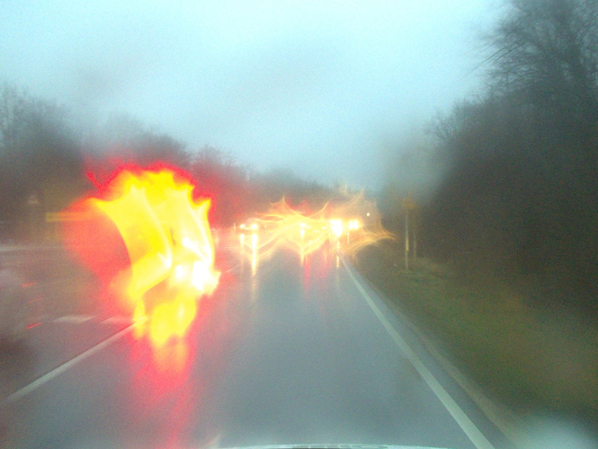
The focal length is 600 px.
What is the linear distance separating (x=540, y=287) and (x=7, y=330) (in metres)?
13.2

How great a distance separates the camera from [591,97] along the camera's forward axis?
44.7 feet

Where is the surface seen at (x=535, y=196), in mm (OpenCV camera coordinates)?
(8011, -911, 20359)

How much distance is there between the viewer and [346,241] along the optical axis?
141 feet

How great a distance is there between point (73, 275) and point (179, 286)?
17351mm

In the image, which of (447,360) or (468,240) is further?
(468,240)

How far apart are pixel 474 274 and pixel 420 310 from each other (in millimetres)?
9488

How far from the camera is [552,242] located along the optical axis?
16728mm

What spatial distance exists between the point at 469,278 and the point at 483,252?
0.94 m

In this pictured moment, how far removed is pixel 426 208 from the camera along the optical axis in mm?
18431

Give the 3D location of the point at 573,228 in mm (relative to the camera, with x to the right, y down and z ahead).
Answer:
(7139, 92, 15555)

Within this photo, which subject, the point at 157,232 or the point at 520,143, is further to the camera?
the point at 520,143

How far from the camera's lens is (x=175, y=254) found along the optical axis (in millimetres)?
17497

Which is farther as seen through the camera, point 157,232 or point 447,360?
point 157,232

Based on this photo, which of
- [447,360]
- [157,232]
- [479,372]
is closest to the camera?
[479,372]

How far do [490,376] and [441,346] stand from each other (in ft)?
4.86

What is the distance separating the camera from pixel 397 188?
18.8 metres

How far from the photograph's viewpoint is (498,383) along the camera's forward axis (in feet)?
19.6

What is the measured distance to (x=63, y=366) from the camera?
6.29 metres

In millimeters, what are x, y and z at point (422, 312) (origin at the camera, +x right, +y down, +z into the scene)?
(2153, 1457, 10475)

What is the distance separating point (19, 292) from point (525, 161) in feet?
58.4

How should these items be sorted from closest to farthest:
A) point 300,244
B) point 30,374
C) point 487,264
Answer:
1. point 30,374
2. point 487,264
3. point 300,244

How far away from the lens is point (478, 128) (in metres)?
23.3
